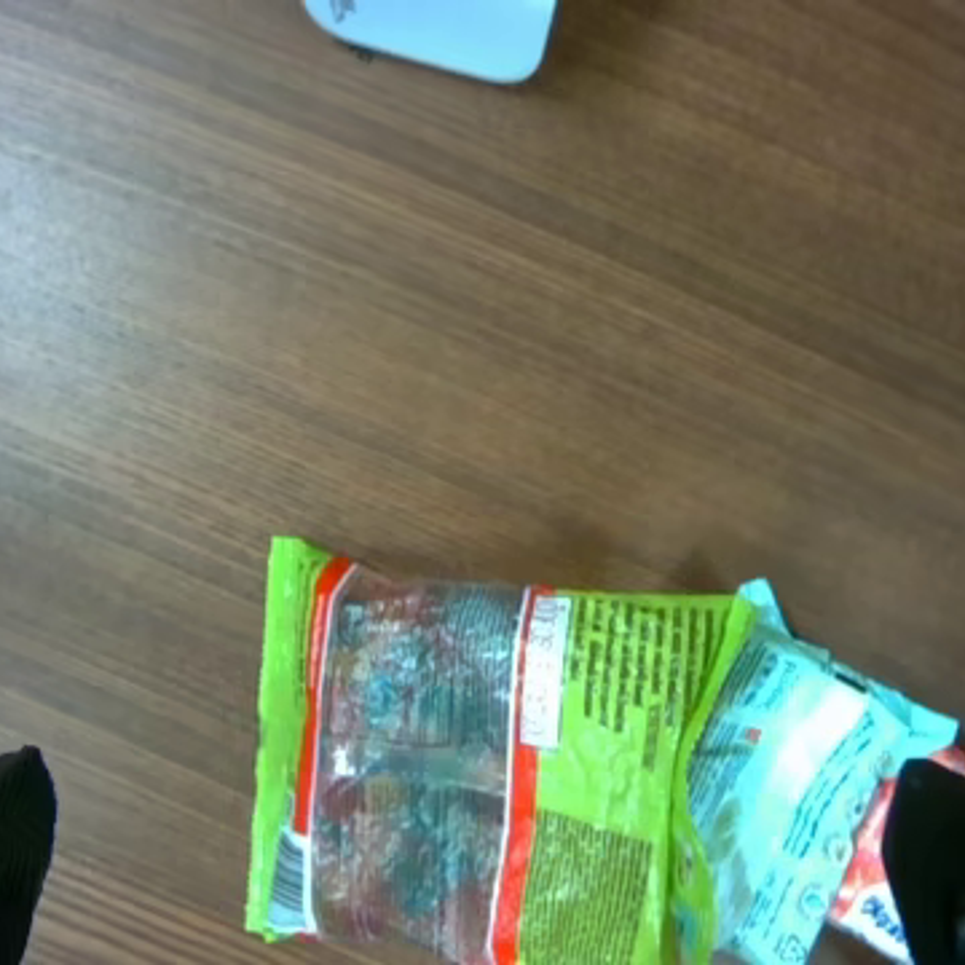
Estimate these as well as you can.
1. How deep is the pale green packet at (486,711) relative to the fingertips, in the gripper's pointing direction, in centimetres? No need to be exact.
Approx. 14cm.
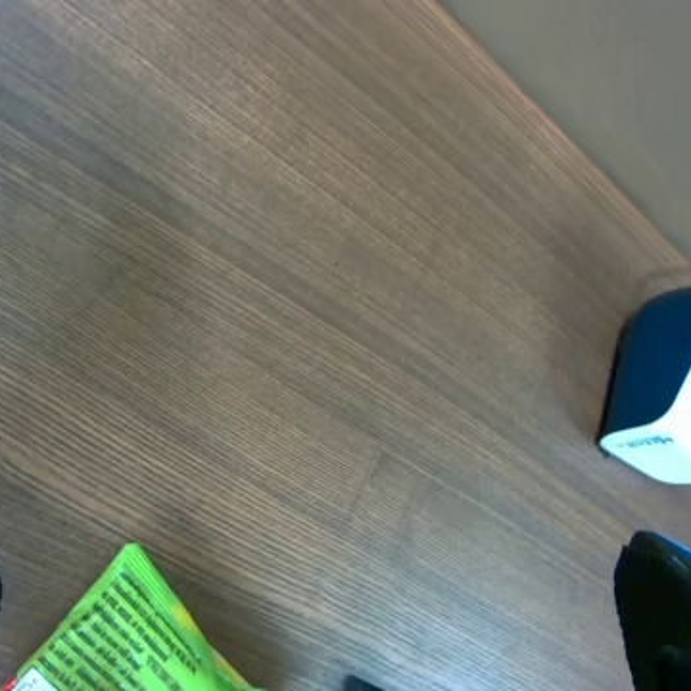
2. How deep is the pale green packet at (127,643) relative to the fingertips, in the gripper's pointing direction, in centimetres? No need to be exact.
Approx. 9cm.
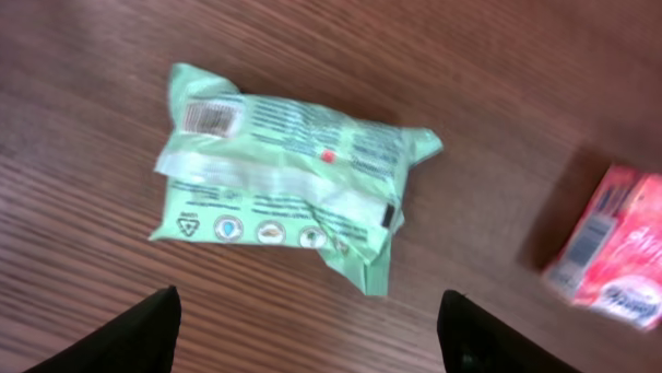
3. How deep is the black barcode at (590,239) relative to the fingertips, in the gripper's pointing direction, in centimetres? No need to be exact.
Approx. 8cm.
